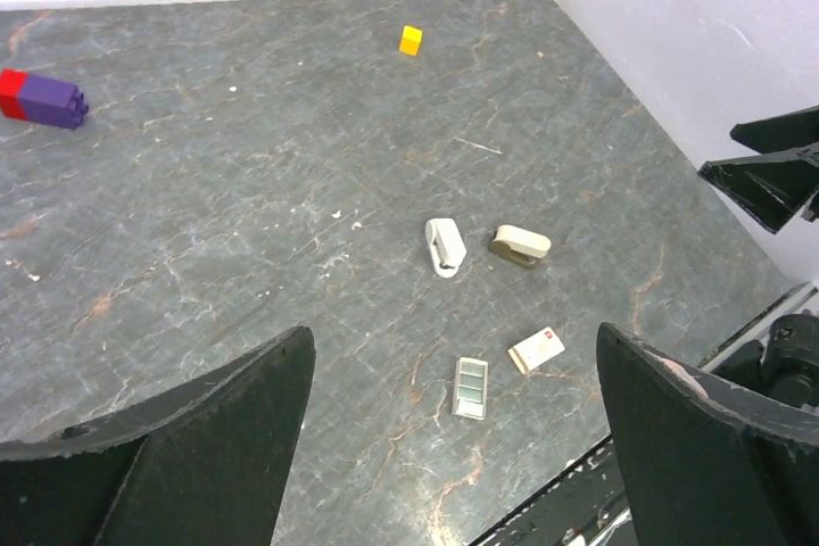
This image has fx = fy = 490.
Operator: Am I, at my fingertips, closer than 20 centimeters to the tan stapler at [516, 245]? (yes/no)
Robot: no
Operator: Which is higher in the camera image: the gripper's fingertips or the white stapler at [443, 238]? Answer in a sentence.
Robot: In the camera image, the white stapler at [443, 238] appears higher than the gripper's fingertips.
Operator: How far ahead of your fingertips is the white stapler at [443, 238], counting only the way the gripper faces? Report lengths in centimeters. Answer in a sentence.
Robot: Only counting the approach direction, the white stapler at [443, 238] is forward of the fingertip plane by 28.5 centimeters.
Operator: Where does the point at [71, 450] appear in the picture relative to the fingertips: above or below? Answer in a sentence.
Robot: The point at [71, 450] appears below the fingertips in the picture.
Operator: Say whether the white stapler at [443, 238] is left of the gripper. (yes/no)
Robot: yes
